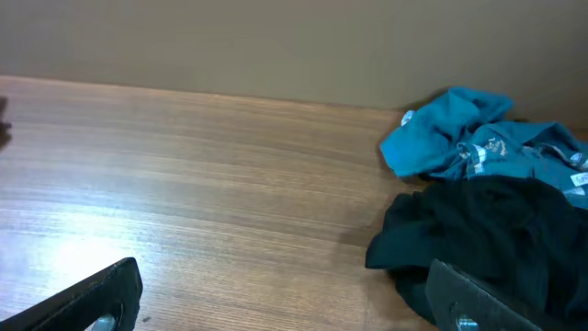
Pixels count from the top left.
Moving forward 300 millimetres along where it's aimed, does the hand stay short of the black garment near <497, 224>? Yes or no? No.
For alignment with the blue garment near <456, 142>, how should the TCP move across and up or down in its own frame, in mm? Right 244 millimetres, down 83 millimetres.
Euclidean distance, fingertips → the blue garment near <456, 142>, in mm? Approx. 431 millimetres.
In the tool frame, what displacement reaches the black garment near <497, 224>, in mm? Right 212 millimetres, down 112 millimetres, forward 181 millimetres.
